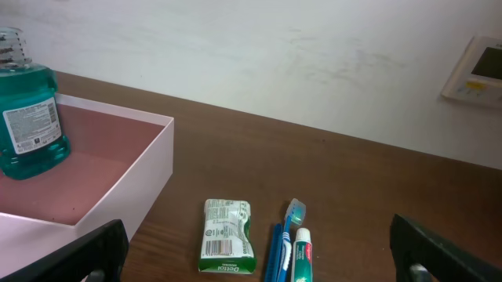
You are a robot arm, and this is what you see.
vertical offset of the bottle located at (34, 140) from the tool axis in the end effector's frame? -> The gripper's vertical error to the bottle located at (34, 140), expressed in its own frame, is 57 mm down.
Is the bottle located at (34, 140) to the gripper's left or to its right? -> My answer: left.
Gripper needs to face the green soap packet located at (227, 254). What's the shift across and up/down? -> 21 mm to the left and 129 mm down.
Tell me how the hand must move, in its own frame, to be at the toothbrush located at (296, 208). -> You'd move 63 mm to the right, 155 mm down and 202 mm forward.
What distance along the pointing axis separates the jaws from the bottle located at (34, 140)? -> Close to 207 mm.
